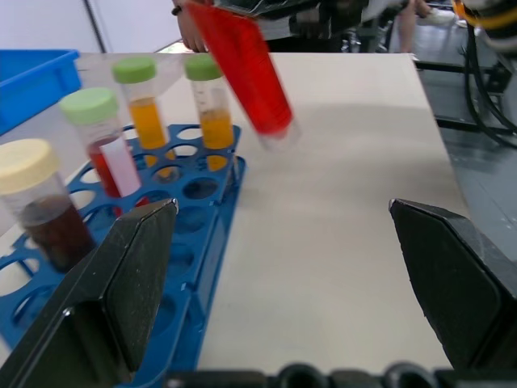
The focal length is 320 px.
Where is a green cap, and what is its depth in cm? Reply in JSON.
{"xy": [92, 105], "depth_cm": 19.9}
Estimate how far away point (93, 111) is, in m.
0.20
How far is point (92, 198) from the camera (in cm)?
25.6
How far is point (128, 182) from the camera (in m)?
0.24
